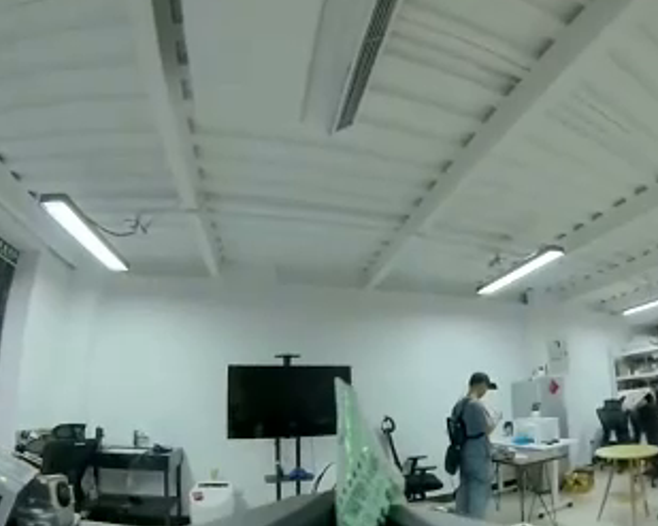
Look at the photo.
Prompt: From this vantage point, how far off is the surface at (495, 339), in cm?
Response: Maybe 389.1 centimetres.

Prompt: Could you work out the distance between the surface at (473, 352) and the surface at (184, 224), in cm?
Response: That's roughly 362.1 centimetres.

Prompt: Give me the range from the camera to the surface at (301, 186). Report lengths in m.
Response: Around 2.541 metres.

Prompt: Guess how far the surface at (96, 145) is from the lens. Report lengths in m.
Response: Its depth is about 1.944 metres.

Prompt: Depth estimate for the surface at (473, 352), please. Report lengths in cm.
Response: About 375.9 centimetres.

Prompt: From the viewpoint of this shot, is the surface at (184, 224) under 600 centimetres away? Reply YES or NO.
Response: YES

